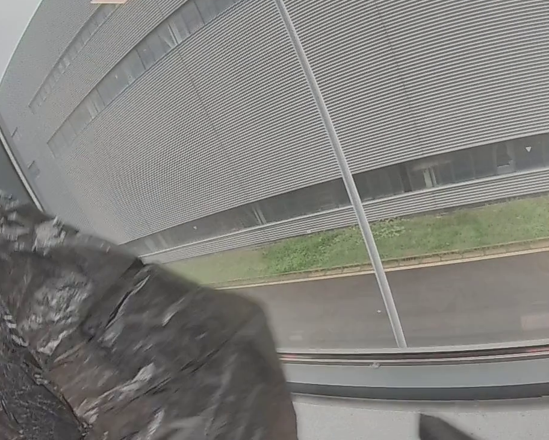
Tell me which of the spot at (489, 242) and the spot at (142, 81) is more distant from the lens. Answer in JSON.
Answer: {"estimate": "spot at (142, 81)"}
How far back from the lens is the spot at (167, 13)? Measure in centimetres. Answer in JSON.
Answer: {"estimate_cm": 49.1}
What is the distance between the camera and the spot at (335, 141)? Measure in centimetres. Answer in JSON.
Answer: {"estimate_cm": 48.5}
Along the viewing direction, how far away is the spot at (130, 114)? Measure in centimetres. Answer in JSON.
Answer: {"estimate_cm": 63.6}
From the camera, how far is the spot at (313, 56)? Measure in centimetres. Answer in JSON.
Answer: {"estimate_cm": 43.6}
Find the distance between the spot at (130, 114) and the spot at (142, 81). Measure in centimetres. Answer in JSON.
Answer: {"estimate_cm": 8.4}
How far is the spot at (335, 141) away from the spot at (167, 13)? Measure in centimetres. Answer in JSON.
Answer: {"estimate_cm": 37.1}
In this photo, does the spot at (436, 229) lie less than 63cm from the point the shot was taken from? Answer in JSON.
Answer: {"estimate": true}
